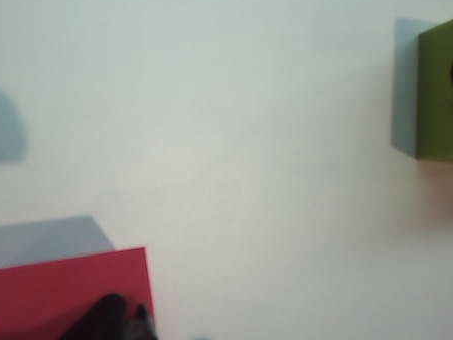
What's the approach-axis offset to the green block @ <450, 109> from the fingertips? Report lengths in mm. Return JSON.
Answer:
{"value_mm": 88}
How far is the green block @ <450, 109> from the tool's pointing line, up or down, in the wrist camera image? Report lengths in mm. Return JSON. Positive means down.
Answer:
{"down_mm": -8}
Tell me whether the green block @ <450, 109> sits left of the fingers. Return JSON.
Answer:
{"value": false}
